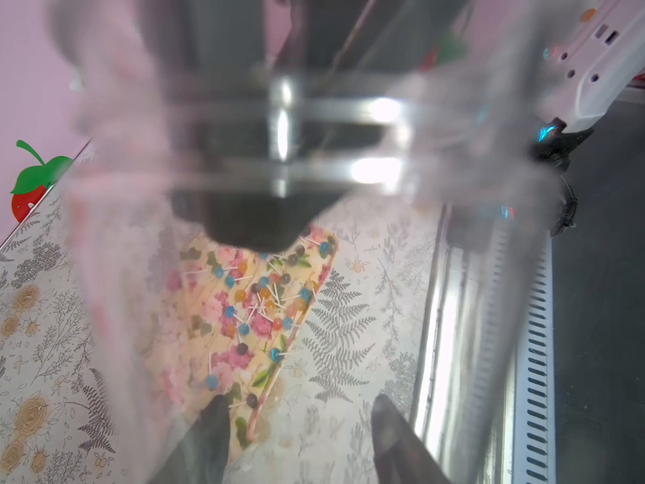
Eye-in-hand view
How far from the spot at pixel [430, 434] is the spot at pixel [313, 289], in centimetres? 20.6
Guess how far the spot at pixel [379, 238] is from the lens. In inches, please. 16.7
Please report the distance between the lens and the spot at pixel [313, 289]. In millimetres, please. 382
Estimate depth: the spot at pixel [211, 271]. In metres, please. 0.391
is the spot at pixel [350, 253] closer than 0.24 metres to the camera No.
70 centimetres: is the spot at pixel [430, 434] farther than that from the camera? No.
